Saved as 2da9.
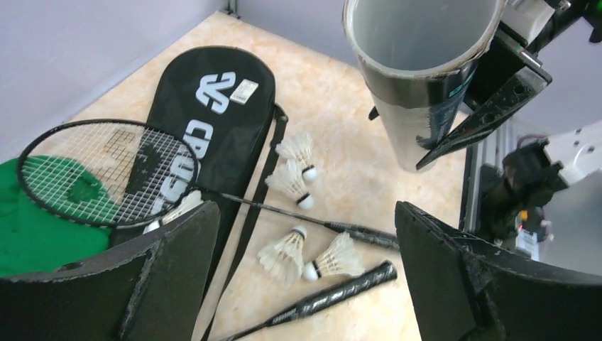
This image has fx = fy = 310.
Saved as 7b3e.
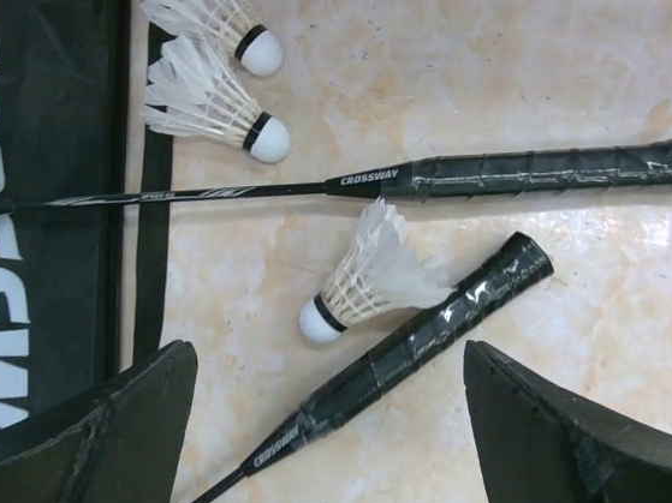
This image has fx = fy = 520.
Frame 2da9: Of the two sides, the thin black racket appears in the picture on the left.
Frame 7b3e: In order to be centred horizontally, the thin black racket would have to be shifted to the left.
